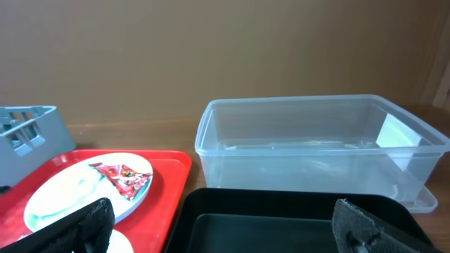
If this photo were flipped left-to-right, on which side would the red tray at pixel (144, 227) appear, right or left?
Right.
To back away from the red tray at pixel (144, 227), should the gripper move toward the left or right side of the image?
Right.
Suppose the photo fades out column by column, beginning on the left. Is the white plate at pixel (75, 187) gone before the middle of the picture?
Yes.
